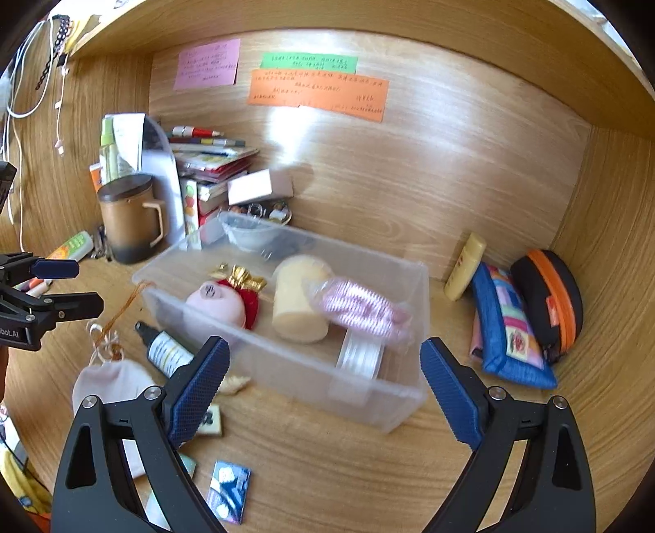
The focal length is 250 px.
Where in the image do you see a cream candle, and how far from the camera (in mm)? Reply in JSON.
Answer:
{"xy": [299, 303], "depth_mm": 224}

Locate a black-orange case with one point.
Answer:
(548, 299)

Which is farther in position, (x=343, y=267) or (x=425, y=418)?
(x=343, y=267)

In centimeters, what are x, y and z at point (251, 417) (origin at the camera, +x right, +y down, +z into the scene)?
(-6.1, 12.2, 18.4)

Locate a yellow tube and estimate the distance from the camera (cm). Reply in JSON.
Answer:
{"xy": [464, 263], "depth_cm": 31.6}

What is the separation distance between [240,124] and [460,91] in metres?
0.339

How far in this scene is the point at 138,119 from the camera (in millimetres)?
196

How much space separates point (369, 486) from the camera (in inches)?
5.74

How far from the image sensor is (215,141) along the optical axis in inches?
12.70

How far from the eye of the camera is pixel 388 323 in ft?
0.569

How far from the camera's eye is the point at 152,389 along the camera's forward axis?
66mm

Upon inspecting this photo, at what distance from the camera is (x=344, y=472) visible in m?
0.155

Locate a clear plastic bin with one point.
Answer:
[286, 361]

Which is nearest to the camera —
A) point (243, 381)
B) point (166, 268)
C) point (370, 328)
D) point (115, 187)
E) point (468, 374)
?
point (468, 374)

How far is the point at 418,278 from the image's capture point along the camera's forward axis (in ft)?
0.881

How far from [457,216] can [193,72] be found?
1.684 ft

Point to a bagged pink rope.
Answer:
(360,305)

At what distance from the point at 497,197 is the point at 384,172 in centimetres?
17.5

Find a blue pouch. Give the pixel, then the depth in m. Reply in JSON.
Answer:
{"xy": [507, 327], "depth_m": 0.222}

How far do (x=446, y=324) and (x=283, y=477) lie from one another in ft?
0.886

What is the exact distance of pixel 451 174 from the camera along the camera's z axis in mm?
303

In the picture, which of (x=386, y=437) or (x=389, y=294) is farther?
(x=389, y=294)

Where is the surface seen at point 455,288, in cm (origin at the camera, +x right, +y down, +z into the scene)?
(19.7, 2.3, 33.9)
